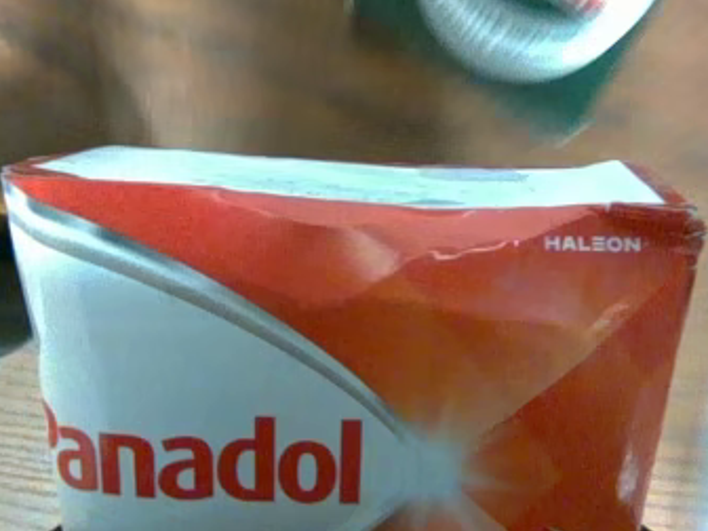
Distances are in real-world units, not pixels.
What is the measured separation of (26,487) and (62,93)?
11.3 centimetres

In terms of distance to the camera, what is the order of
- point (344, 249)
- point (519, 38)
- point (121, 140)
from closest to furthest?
point (344, 249) < point (519, 38) < point (121, 140)

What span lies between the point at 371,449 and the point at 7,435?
0.548ft

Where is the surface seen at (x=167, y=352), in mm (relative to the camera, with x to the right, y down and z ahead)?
(-17, 8, 63)

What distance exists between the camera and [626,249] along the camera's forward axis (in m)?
0.064

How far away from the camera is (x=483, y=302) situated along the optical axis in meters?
0.063

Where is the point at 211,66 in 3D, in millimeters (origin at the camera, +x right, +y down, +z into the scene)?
(-38, -53, 185)

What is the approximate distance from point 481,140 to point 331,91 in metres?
0.043

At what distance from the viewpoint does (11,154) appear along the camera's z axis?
186 mm

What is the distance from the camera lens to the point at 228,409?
0.064 meters

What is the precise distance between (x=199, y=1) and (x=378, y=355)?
15.0 cm

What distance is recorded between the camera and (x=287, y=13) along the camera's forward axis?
0.605 ft

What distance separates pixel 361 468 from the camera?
0.065 meters

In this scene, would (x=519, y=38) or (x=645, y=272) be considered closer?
(x=645, y=272)

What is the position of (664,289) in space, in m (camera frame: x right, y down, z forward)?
(0.029, 0.002, 0.064)

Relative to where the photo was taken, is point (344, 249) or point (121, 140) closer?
point (344, 249)

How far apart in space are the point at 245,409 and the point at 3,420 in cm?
16.1

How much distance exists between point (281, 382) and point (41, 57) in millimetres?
158

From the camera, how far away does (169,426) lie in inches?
2.51

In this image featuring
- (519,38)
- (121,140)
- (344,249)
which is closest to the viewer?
(344,249)

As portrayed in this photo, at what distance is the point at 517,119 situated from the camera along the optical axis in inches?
7.41

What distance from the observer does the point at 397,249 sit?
0.206 ft
